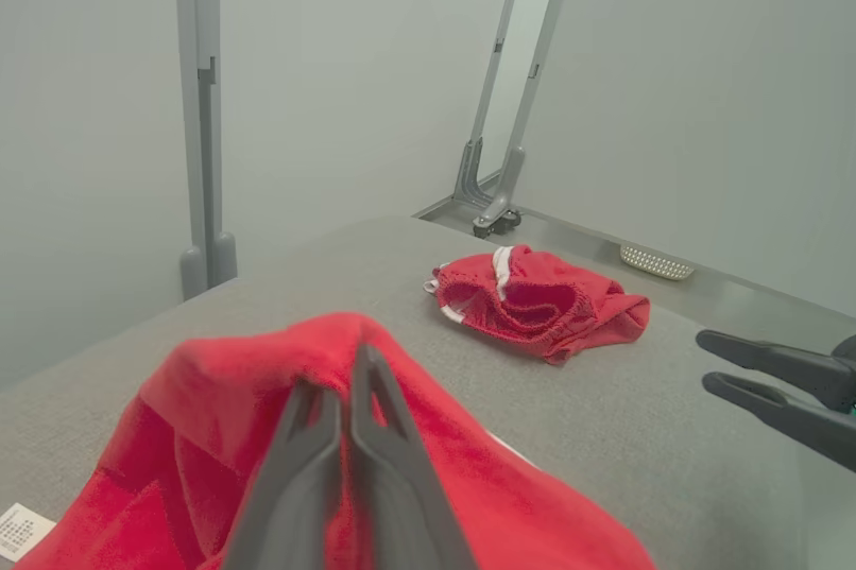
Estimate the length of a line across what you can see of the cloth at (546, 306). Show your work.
Actual size ≈ 17.8 cm
Edges: (447, 264), (628, 341)
Size in pixels = sqrt((628 - 447)^2 + (341 - 264)^2) = 197 px
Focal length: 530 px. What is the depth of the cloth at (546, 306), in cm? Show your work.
Distance from the camera = focal length * actual size / size in pixels = 530 * 17.8 / 197 = 47.9 cm
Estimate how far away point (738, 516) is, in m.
0.338
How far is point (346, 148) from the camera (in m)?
1.031
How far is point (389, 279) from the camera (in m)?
0.514
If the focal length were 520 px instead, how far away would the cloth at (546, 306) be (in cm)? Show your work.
Distance from the camera = focal length * actual size / size in pixels = 520 * 17.8 / 197 = 47.0 cm
